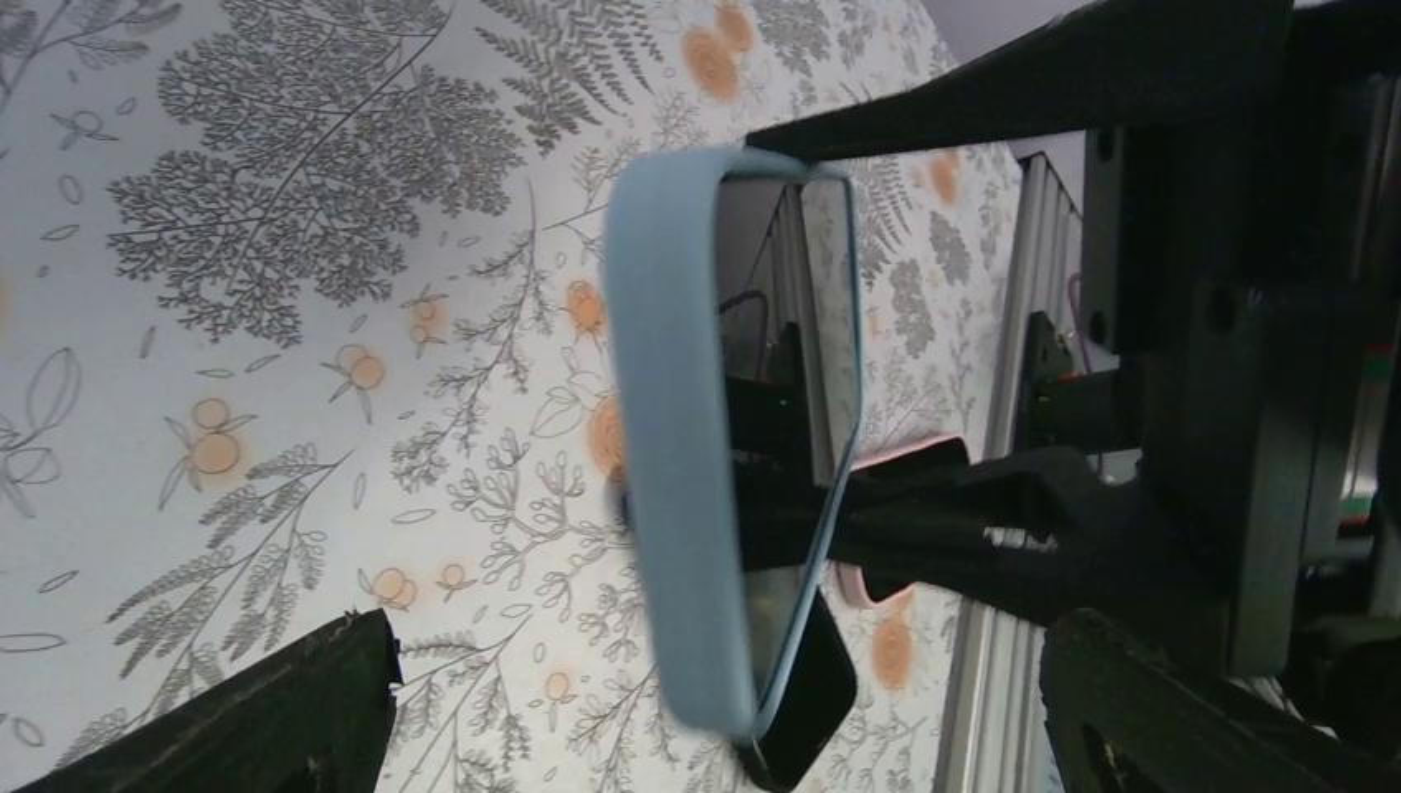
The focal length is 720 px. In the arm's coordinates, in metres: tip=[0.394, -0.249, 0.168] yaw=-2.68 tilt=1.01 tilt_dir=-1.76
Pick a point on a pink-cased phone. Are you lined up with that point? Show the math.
Pink-cased phone: pixel (858, 598)
Where the gripper would land if it went straight down: (717, 653)
Gap right in the image ≈ 0.245 m
Gap up in the image ≈ 0.012 m
Image right, in the arm's axes = (cos(yaw), sin(yaw)) = (cos(-2.68), sin(-2.68)) = (-0.895, -0.445)
Image up, in the arm's axes = (-sin(yaw), cos(yaw)) = (0.445, -0.895)
Move = gap right × image right + gap up × image up = 0.245 × (-0.895, -0.445) + 0.012 × (0.445, -0.895) = (-0.214, -0.120) m
Goal = tip + move = (0.394, -0.249) + (-0.214, -0.120) = (0.180, -0.369) m
Length of the move = √((-0.214)² + (-0.120)²) = 0.245 m
Lined up (within 0.02 m)? 0.245 ≥ 0.02, so no
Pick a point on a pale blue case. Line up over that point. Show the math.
Pale blue case: pixel (658, 230)
Where the gripper would land if it went straight down: (717, 653)
Gap right in the image ≈ -0.030 m
Gap up in the image ≈ 0.042 m
Image right, in the arm's axes = (cos(yaw), sin(yaw)) = (cos(-2.68), sin(-2.68)) = (-0.895, -0.445)
Image up, in the arm's axes = (-sin(yaw), cos(yaw)) = (0.445, -0.895)
Move = gap right × image right + gap up × image up = -0.030 × (-0.895, -0.445) + 0.042 × (0.445, -0.895) = (0.046, -0.024) m
Goal = tip + move = (0.394, -0.249) + (0.046, -0.024) = (0.440, -0.273) m
Length of the move = √(0.046² + (-0.024)²) = 0.052 m
Lined up before moving (within 0.02 m)? 0.052 ≥ 0.02, so no
